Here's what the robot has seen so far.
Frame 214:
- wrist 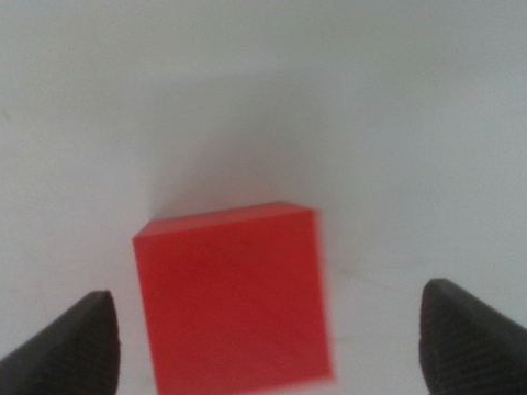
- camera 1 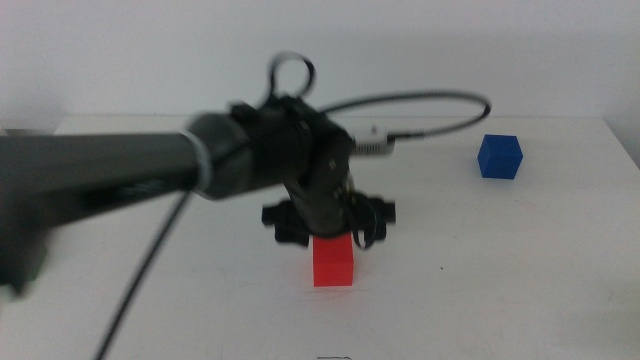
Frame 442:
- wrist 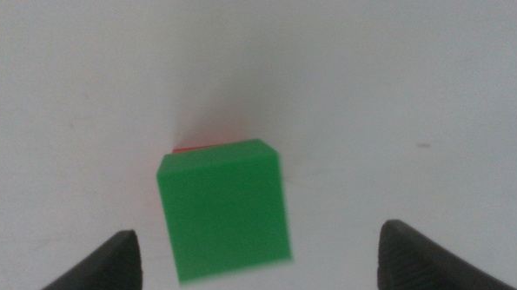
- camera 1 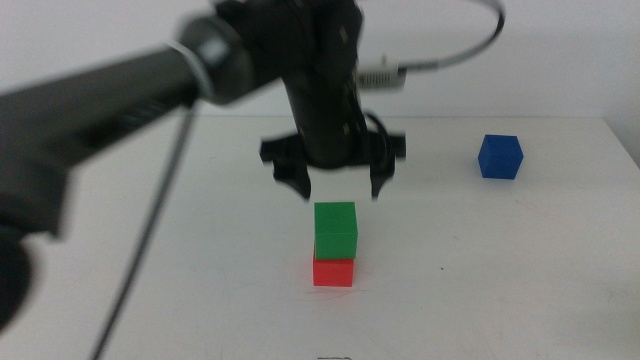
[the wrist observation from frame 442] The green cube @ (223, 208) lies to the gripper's left.
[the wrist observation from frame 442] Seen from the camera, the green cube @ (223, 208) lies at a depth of 6 in.
